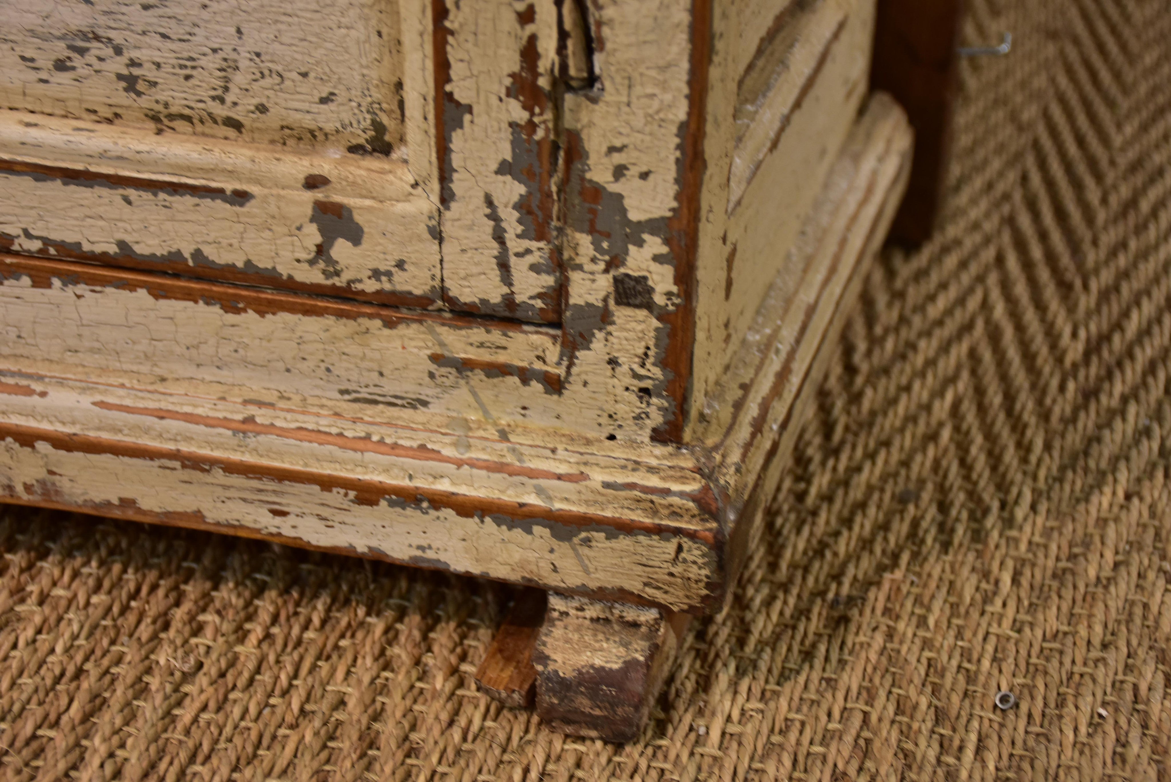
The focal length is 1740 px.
### Estimate the distance that separates the wooden foot at (602,665) and the wooden edge trim at (764,354). No need to be exact.
roughly 193mm

### Width across the wooden foot at (602,665), please. No need to be exact.
roughly 72mm

### please estimate depth for the wooden edge trim at (764,354)
No need to be exact.
roughly 941mm

